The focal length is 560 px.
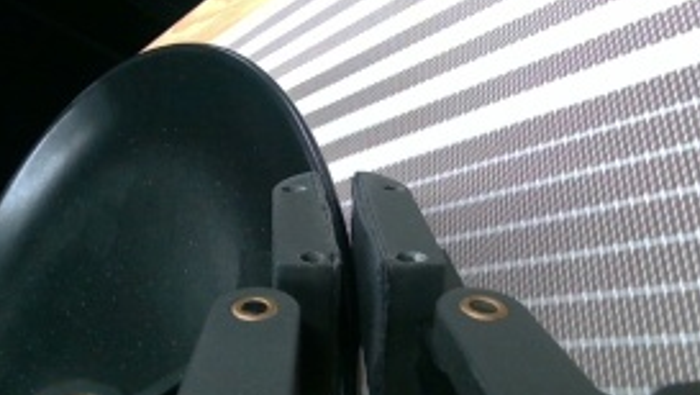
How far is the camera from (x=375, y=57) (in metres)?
0.265

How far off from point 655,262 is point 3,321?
0.725ft

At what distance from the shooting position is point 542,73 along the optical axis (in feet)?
0.658

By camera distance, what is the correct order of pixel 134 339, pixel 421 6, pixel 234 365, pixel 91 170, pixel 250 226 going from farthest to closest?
pixel 421 6
pixel 91 170
pixel 134 339
pixel 250 226
pixel 234 365

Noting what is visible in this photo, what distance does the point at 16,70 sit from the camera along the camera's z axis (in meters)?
1.166

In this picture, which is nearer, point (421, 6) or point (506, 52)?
point (506, 52)

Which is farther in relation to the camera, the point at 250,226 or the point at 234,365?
the point at 250,226

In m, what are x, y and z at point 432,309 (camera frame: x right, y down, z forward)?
(0.011, 0.015, 0.078)

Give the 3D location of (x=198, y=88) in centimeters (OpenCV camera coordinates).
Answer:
(-4.8, -3.5, 17.2)

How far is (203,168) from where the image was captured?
0.554 feet

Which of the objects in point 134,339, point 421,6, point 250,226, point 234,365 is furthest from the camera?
point 421,6

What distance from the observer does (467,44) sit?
0.751 ft

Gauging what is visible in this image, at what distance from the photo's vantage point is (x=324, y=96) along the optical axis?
281 millimetres

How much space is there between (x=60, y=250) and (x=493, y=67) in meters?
0.178

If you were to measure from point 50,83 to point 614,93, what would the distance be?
1.324m

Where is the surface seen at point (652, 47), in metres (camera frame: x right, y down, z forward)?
(0.091, -0.046, 0.178)

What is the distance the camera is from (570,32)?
0.199 meters

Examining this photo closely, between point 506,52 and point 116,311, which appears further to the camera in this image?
point 506,52

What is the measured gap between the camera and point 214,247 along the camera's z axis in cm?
15.9

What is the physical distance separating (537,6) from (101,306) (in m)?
0.190

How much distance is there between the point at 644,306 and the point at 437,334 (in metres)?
0.105

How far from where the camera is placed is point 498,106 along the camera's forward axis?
0.682 feet
